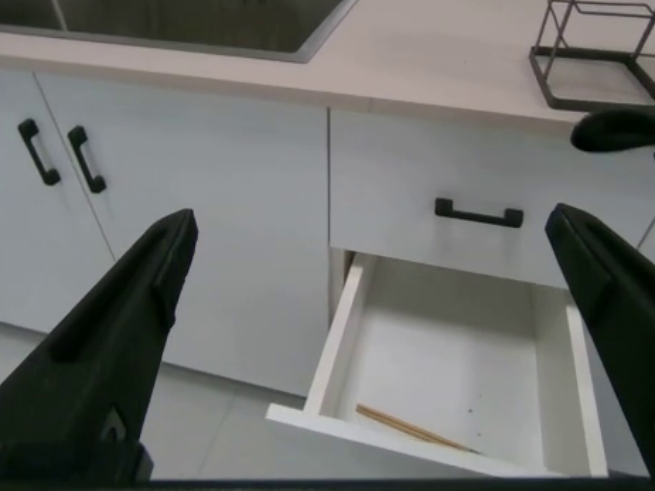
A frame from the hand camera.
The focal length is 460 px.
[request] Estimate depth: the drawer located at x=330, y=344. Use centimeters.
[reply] It's roughly 58.9 cm from the lens.
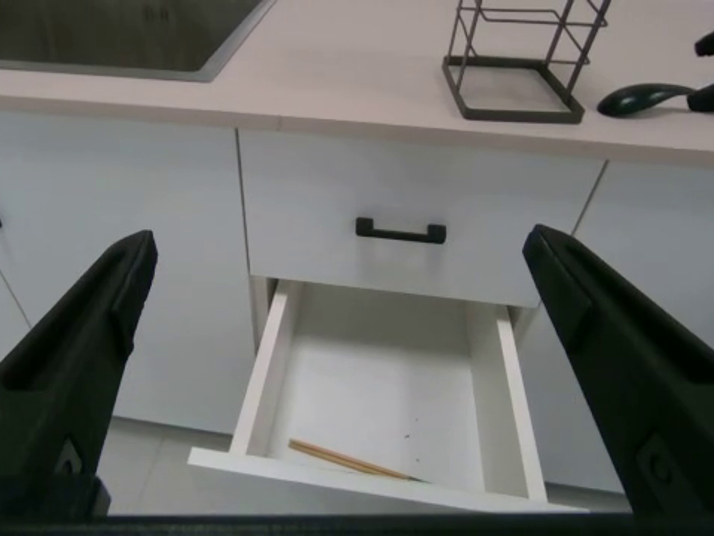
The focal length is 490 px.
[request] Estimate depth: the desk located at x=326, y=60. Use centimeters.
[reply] It's roughly 61.9 cm from the lens.
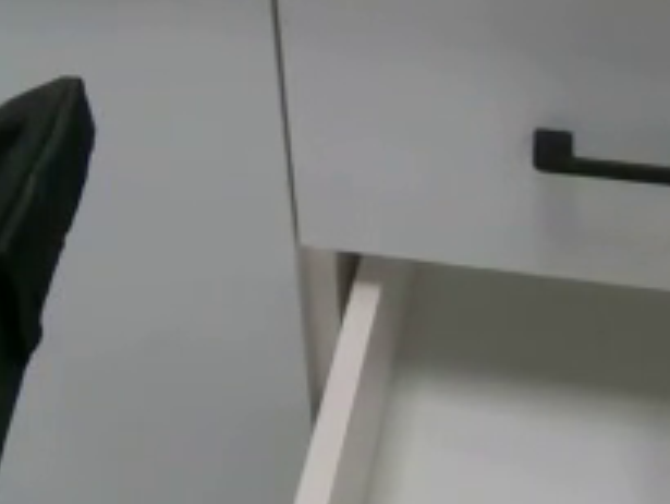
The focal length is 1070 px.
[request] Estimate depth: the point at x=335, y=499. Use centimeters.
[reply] It's roughly 61.3 cm from the lens.
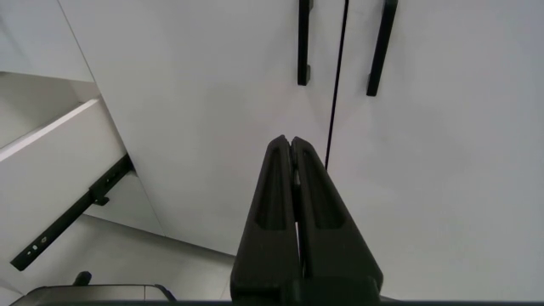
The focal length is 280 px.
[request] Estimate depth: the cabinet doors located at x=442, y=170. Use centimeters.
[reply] It's roughly 37.2 cm from the lens.
